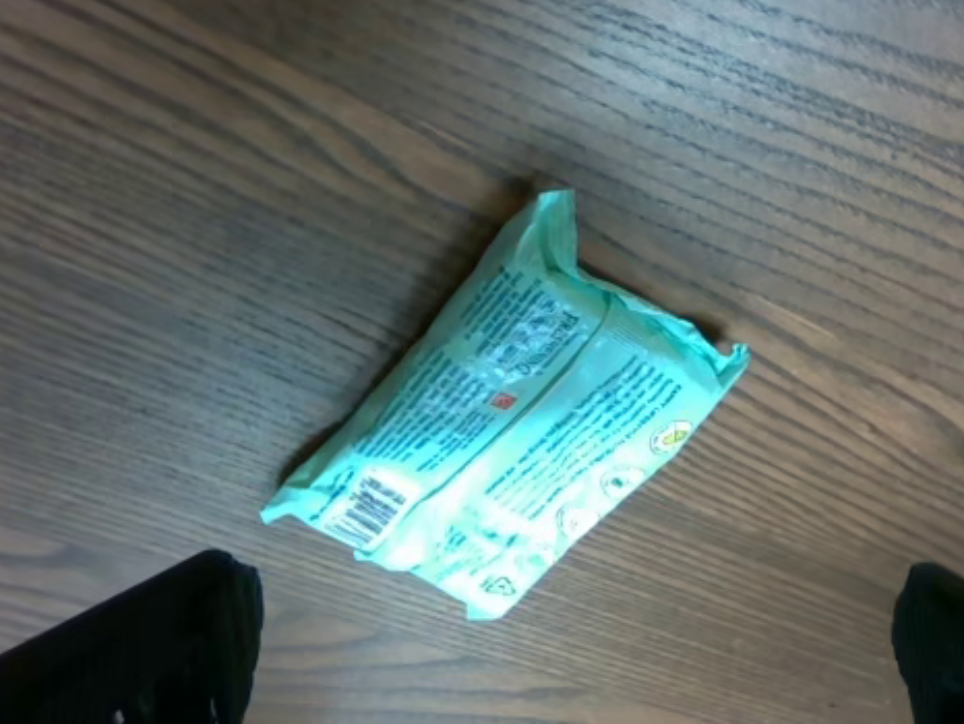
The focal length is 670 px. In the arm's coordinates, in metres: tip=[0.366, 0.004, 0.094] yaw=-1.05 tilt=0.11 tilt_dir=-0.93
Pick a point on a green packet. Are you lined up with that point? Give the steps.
Green packet: pixel (557, 383)
Where the gripper would land: (533, 363)
Offset right in the picture ≈ 0.006 m
Offset up in the picture ≈ -0.006 m
Picture right, in the arm's axes = (cos(yaw), sin(yaw)) = (cos(-1.05), sin(-1.05)) = (0.498, -0.867)
Picture up, in the arm's axes = (-sin(yaw), cos(yaw)) = (0.867, 0.498)
Move = offset right × picture right + offset up × picture up = 0.006 × (0.498, -0.867) + (-0.006) × (0.867, 0.498) = (-0.002, -0.008) m
New position = tip + move = (0.366, 0.004) + (-0.002, -0.008) = (0.364, -0.004) m
Distance to move = √((-0.002)² + (-0.008)²) = 0.008 m
Lined up (within 0.02 m)? 0.008 < 0.02, so yes
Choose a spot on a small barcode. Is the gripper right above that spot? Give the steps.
Small barcode: pixel (377, 503)
Where the gripper would land: (533, 363)
Offset right in the picture ≈ -0.044 m
Offset up in the picture ≈ -0.046 m
Picture right, in the arm's axes = (cos(yaw), sin(yaw)) = (cos(-1.05), sin(-1.05)) = (0.498, -0.867)
Picture up, in the arm's axes = (-sin(yaw), cos(yaw)) = (0.867, 0.498)
Move = offset right × picture right + offset up × picture up = -0.044 × (0.498, -0.867) + (-0.046) × (0.867, 0.498) = (-0.062, 0.015) m
New position = tip + move = (0.366, 0.004) + (-0.062, 0.015) = (0.304, 0.019) m
Distance to move = √((-0.062)² + 0.015²) = 0.064 m
Lined up (within 0.02 m)? 0.064 ≥ 0.02, so no
